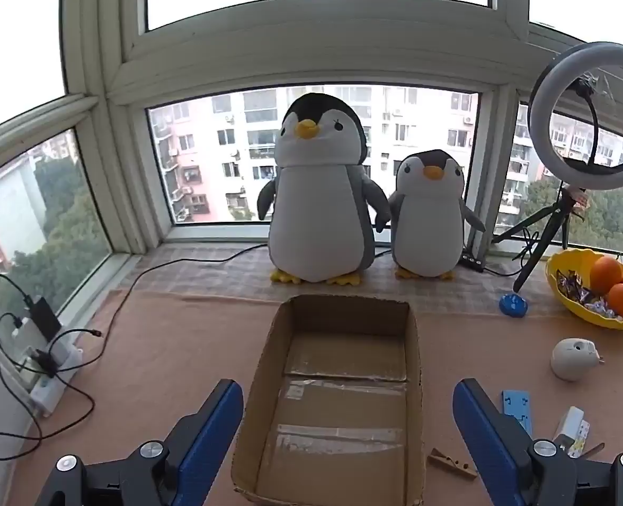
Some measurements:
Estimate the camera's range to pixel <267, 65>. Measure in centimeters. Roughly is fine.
Approx. 45 centimetres

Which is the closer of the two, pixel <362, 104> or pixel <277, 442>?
Pixel <277, 442>

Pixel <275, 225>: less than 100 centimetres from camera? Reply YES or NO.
YES

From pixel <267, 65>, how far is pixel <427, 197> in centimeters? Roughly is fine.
Approx. 32 centimetres

